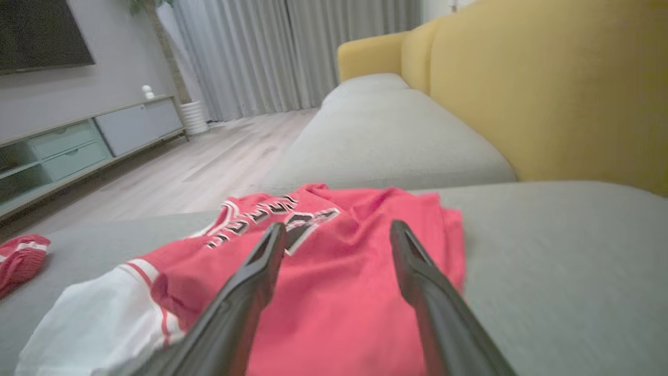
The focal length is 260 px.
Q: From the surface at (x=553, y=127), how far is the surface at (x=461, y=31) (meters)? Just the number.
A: 0.622
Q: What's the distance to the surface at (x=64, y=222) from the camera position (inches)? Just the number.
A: 56.3
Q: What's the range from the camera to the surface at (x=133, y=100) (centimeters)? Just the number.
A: 251.0
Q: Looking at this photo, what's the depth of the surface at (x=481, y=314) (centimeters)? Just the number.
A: 18.5
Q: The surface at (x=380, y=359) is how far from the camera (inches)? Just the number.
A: 5.9
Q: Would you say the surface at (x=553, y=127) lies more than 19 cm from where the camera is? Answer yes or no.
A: yes
